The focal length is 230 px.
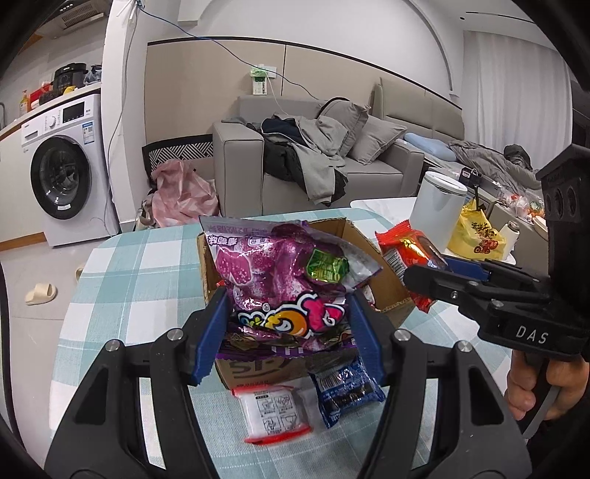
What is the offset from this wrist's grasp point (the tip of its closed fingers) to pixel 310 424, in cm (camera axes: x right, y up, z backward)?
(2.6, -19.7, -6.6)

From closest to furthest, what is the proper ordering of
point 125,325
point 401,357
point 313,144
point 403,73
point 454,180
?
point 401,357 < point 125,325 < point 454,180 < point 313,144 < point 403,73

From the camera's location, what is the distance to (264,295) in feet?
0.354

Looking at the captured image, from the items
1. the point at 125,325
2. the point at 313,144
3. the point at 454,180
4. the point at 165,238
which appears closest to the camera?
the point at 125,325

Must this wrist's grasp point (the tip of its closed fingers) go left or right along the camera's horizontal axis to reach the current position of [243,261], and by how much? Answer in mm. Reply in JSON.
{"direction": "left", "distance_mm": 23}

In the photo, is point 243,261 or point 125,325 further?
point 125,325

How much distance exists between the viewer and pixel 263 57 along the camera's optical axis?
1.556m

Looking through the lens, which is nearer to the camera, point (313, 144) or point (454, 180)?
point (454, 180)

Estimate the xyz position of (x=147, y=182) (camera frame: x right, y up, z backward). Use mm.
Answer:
(-1247, 421, -1696)

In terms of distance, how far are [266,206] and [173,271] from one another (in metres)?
1.126

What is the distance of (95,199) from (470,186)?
7.920ft

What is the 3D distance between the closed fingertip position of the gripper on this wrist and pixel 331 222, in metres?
0.257

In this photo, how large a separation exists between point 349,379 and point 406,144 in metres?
2.183

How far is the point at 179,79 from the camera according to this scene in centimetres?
138.5

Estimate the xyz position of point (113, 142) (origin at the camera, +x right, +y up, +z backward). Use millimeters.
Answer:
(-1074, 538, -1006)

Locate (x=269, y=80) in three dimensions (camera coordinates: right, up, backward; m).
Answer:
(-0.174, 1.334, -1.696)

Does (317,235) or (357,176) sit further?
(357,176)

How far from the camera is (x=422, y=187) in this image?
2.175 ft

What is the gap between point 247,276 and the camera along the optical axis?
0.110 meters

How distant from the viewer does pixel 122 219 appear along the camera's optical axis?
1.301 metres

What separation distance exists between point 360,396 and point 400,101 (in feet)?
9.532

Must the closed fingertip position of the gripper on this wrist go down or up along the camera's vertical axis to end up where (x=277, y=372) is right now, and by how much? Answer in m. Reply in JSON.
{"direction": "down", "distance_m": 0.126}

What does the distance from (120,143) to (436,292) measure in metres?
1.563

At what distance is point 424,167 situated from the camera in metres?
1.824

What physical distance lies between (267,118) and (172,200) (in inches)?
39.14

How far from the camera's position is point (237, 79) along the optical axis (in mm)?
1597

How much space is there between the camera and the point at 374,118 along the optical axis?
1.792 metres
